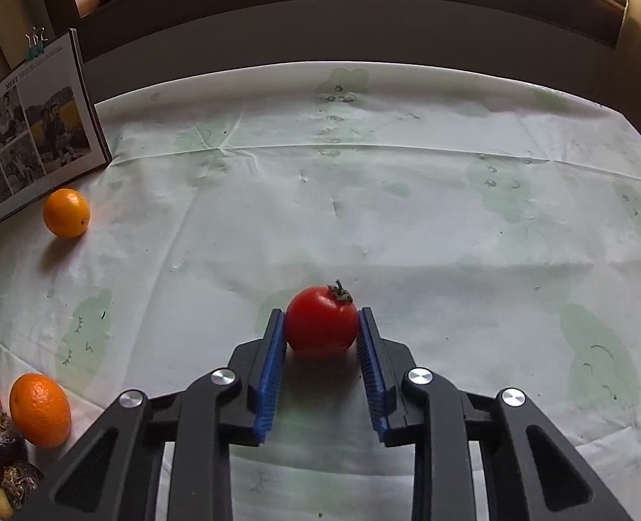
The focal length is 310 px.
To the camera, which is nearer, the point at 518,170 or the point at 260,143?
the point at 518,170

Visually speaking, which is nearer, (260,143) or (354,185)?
(354,185)

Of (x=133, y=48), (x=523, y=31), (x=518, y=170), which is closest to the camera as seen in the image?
(x=518, y=170)

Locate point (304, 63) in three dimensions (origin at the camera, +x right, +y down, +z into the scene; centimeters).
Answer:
(-1.5, -17.9, 24.4)

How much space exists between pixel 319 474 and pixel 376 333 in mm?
59

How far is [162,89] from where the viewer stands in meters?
0.262

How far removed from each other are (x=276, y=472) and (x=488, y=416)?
7.9 centimetres

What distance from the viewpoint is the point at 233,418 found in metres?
0.068

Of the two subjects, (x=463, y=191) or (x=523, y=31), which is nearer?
(x=463, y=191)

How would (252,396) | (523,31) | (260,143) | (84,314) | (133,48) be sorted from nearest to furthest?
1. (252,396)
2. (84,314)
3. (260,143)
4. (523,31)
5. (133,48)

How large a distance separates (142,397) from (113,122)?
0.340 meters

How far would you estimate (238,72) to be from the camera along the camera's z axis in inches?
9.85

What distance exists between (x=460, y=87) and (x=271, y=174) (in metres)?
0.193

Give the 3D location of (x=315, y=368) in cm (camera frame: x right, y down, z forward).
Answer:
(-0.2, 4.4, 12.2)

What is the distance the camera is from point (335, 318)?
111mm

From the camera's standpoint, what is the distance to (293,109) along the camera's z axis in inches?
9.24

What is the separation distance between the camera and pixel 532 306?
12.4 centimetres

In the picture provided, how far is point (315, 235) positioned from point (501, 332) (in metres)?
0.103

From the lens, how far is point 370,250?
0.499 feet

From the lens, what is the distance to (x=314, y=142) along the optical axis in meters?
0.206

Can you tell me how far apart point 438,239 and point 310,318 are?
0.082 m

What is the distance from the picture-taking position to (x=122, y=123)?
271mm

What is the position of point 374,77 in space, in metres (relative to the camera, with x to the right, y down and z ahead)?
(0.048, -0.160, 0.237)
